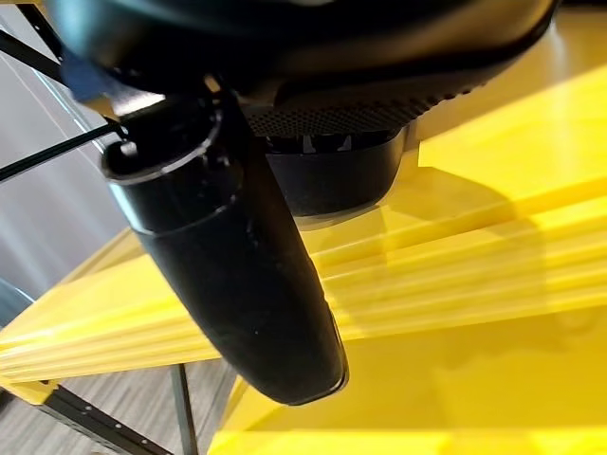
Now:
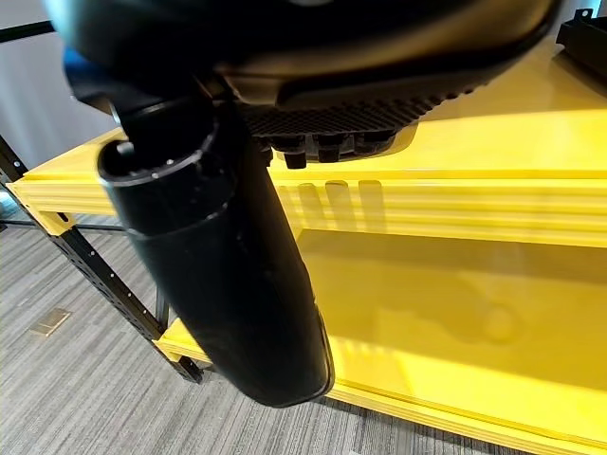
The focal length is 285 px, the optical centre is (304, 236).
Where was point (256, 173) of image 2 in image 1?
on the gripper
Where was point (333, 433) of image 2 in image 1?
out of view
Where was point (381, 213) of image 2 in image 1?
[412, 307]
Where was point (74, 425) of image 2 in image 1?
out of view
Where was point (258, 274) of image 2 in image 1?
on the gripper
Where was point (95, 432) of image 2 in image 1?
out of view
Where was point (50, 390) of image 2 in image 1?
out of view
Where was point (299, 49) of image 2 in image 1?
on the gripper
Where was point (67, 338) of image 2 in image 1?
out of view
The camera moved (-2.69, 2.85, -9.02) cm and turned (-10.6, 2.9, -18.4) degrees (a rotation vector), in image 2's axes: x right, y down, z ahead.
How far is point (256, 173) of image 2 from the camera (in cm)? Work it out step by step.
Match in image 1: it moves with the camera, so can't triangulate
Depth by eye ~ 6.0 cm
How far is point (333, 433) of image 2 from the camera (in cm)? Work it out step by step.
Match in image 1: out of view, so can't triangulate
Depth by eye ~ 60.3 cm
